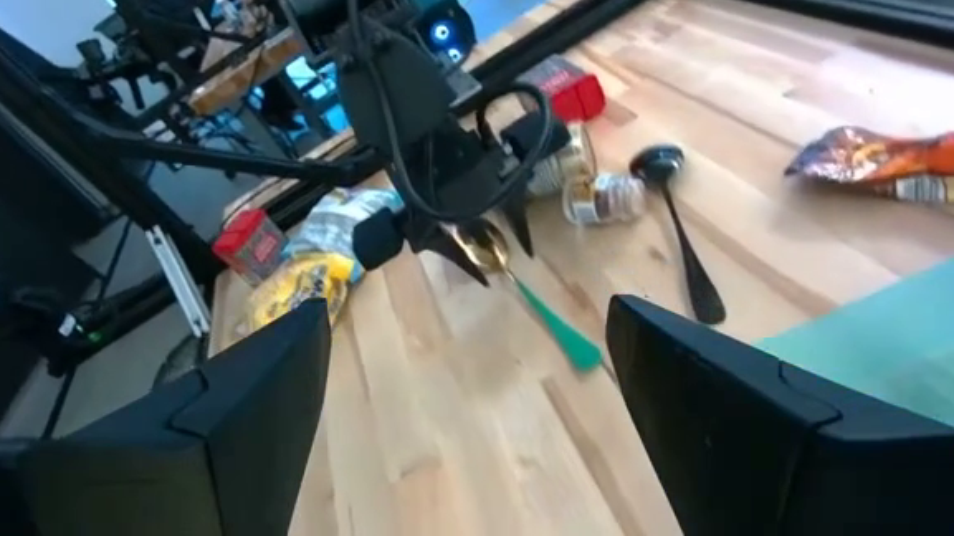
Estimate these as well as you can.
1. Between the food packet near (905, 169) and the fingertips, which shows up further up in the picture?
The food packet near (905, 169)
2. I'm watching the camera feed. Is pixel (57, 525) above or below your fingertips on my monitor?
Below
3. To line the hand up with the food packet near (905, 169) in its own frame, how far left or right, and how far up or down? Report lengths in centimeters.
Right by 29.2 centimeters, then down by 2.5 centimeters
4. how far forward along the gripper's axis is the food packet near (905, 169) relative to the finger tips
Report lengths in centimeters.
Approx. 23.7 centimeters
